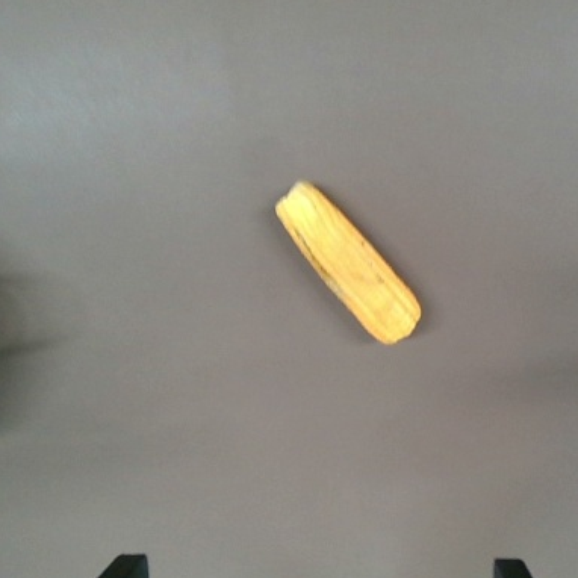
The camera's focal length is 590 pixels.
longest extent of the corn located at (353, 270) (cm) = 15.2
the corn located at (353, 270) depth estimate (cm) = 47.9
the corn located at (353, 270)_width (cm) = 4.7
